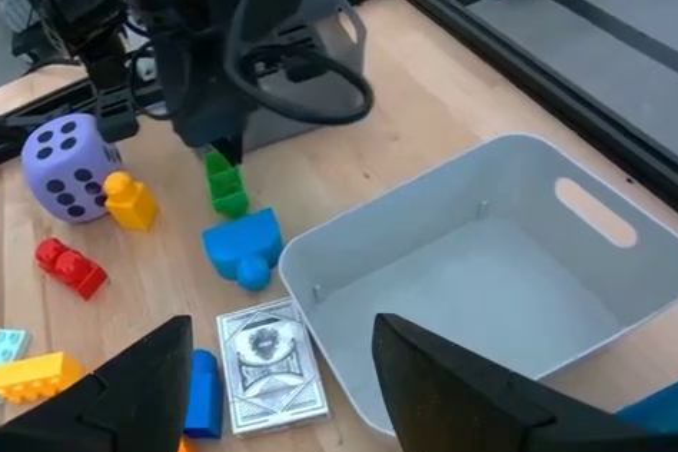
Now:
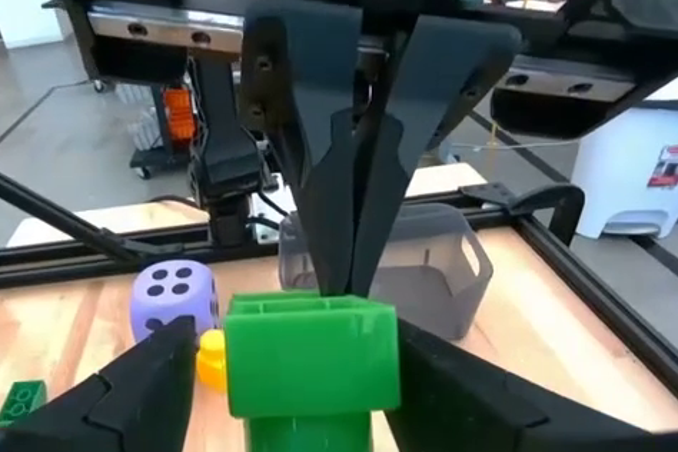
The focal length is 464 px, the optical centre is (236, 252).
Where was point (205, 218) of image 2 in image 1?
[83, 72]
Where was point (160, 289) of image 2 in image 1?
[49, 150]
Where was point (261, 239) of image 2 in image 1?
[146, 75]
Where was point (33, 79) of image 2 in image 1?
out of view
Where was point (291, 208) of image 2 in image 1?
hidden
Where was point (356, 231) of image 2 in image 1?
moved
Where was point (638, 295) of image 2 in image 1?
[544, 44]
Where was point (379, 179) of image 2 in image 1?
moved
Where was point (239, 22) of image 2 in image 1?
out of view
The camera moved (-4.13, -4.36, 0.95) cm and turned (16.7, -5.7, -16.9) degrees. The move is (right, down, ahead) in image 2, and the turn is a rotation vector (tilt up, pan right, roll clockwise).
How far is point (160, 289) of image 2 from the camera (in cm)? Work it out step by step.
In image 1: (49, 150)
Lens distortion: small
Corrected for the turn = (49, 150) rotated by (-16.7, 5.7, 16.9) degrees = (122, 246)
Shift in y = 246 − 289 = -43 px
Pixels from centre = 246 − 252 = -6 px
Depth = (focal length × move down − pixels from centre × move ahead) / shift = (464 × (-4.36) − (-6) × 0.95) / (-43) = (-2023.04 − (-5.7)) / (-43) = -2017.34 / (-43) = 46.9 cm
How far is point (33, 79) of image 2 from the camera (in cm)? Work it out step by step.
In image 1: out of view, so can't triangulate
Depth by eye ≈ 454.4 cm
